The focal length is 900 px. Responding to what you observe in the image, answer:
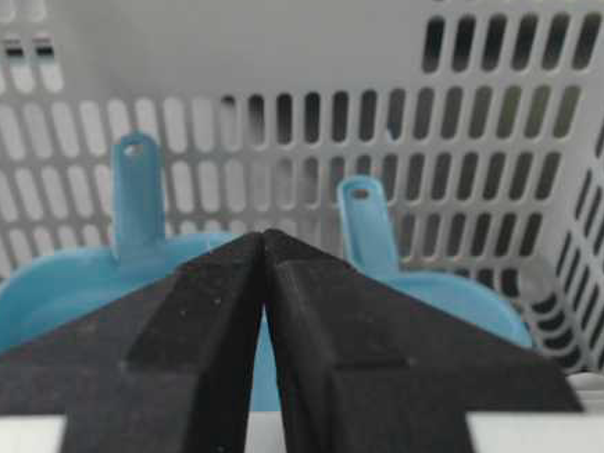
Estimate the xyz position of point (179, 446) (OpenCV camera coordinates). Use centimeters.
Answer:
(-1.1, 1.9, 7.8)

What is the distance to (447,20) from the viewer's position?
428 mm

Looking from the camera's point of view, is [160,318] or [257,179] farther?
[257,179]

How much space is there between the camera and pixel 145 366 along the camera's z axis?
0.087 metres

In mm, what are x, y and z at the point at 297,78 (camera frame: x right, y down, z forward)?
(-2, -73, 445)

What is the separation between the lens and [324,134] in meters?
0.462

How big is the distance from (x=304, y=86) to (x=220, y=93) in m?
0.042

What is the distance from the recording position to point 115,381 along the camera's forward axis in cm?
8.3

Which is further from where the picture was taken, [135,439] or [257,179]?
[257,179]

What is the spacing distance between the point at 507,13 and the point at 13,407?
0.387 meters

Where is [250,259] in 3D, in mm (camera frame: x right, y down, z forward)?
(-8, 5, 134)

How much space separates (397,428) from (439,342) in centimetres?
1.6

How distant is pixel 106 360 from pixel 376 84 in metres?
0.375

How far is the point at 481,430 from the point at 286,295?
4.3cm

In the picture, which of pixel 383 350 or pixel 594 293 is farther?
pixel 594 293

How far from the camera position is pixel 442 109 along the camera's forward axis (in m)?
0.458

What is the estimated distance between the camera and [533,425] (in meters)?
0.079

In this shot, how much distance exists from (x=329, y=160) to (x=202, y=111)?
71 millimetres

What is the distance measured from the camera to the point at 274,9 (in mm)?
420

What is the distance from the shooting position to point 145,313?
0.104 m

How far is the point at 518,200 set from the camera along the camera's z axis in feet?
1.625
